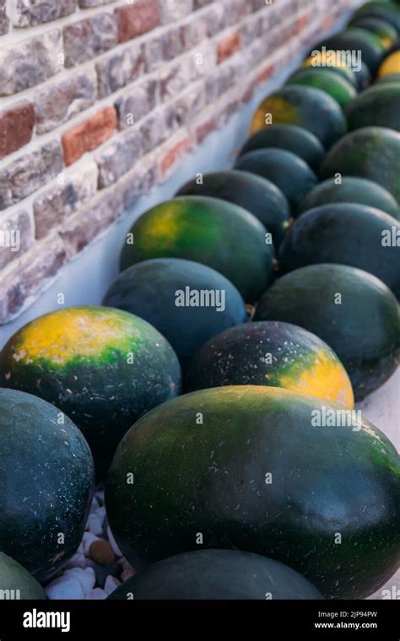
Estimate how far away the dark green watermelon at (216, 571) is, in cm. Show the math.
Edges: (110, 594), (321, 594)
Real span ~ 32.4 cm
Apparent span = 321 - 110 = 211 px
Focal length ~ 820 px
Depth = focal length * real span / apparent span = 820 * 32.4 / 211 = 125.9 cm
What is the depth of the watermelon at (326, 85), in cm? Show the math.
Edges: (295, 71), (355, 97)
Real span ~ 32.9 cm
Apparent span = sqrt((355 - 295)**2 + (97 - 71)**2) = 65 px
Depth = focal length * real span / apparent span = 820 * 32.9 / 65 = 415.0 cm
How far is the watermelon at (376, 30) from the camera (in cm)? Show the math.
Edges: (356, 18), (396, 42)
Real span ~ 31.0 cm
Apparent span = sqrt((396 - 356)**2 + (42 - 18)**2) = 47 px
Depth = focal length * real span / apparent span = 820 * 31.0 / 47 = 540.9 cm
